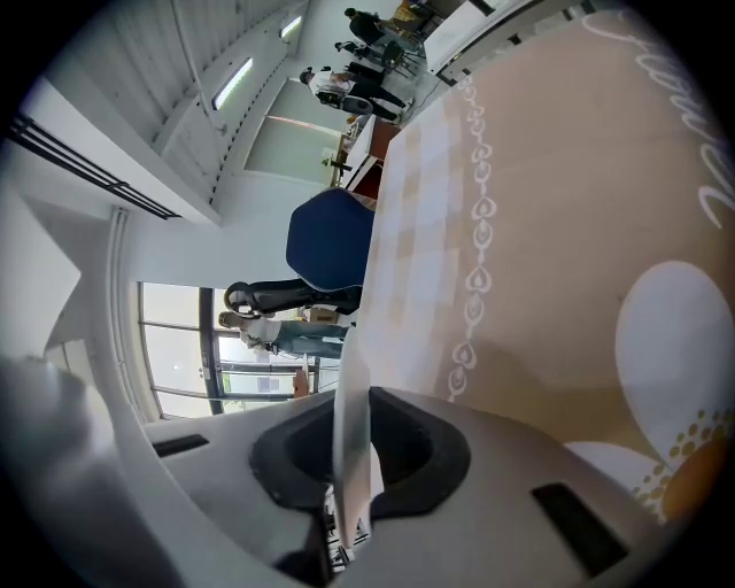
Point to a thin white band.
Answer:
(351, 356)

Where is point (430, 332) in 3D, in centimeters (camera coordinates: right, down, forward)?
(5.0, 2.6, 13.4)

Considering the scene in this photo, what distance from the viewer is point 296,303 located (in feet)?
3.763

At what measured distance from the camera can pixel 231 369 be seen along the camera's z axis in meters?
2.988

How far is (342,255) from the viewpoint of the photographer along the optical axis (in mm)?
744

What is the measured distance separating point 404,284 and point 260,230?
11.683 ft

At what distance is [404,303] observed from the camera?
6.56 inches

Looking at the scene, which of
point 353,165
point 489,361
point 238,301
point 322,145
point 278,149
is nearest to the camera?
point 489,361

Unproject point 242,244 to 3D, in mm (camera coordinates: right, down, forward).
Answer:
(-2283, -1041, 2714)

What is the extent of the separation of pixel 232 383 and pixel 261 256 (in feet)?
9.075

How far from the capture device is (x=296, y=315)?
3148 mm

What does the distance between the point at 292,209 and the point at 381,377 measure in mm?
3633

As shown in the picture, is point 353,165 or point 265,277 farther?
point 265,277

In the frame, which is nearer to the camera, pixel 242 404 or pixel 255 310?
pixel 255 310

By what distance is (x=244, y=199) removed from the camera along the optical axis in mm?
2578

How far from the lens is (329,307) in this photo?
111.0 cm

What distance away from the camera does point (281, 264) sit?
10.034ft

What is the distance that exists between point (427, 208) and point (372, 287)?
0.388 feet
